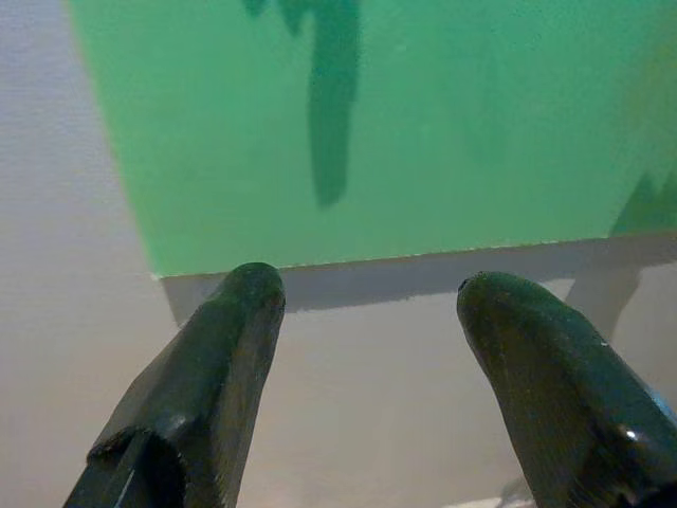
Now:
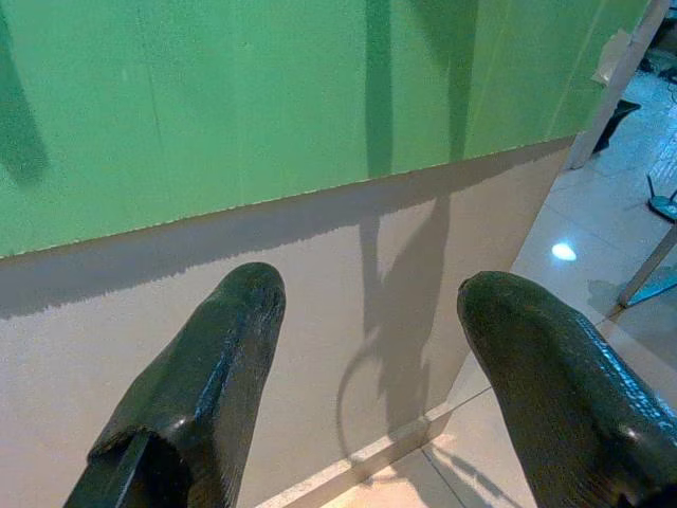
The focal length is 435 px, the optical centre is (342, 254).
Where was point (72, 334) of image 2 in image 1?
[323, 326]
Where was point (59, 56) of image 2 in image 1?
[398, 108]
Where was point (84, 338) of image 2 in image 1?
[330, 330]
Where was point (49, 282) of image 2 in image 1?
[325, 282]
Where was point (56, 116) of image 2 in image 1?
[379, 155]
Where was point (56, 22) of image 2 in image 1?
[406, 82]
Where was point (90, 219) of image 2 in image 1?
[373, 238]
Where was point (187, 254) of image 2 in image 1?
[432, 277]
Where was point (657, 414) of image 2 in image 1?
on the gripper
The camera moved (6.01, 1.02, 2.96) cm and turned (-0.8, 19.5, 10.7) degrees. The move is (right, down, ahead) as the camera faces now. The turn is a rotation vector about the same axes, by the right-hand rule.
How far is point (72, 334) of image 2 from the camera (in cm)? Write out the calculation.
In image 1: (323, 326)
Lens distortion: small
Without the rotation = (323, 326) rotated by (0.8, -19.5, -10.7) degrees = (182, 342)
Disparity in x = 182 - 72 = 110 px
Pixels from centre = 182 - 342 = -160 px
Depth = (focal length × move right - pixels from centre × move ahead) / disparity = (435 × 6.01 - (-160) × 2.96) / 110 = (2614.35 - (-473.6)) / 110 = 3087.95 / 110 = 28.1 cm
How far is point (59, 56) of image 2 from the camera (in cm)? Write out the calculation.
In image 1: (398, 108)
Lens distortion: small
Without the rotation = (398, 108) rotated by (0.8, -19.5, -10.7) degrees = (219, 103)
Disparity in x = 219 - 59 = 160 px
Pixels from centre = 219 - 342 = -123 px
Depth = (focal length × move right - pixels from centre × move ahead) / disparity = (435 × 6.01 - (-123) × 2.96) / 160 = (2614.35 - (-364.08)) / 160 = 2978.43 / 160 = 18.6 cm
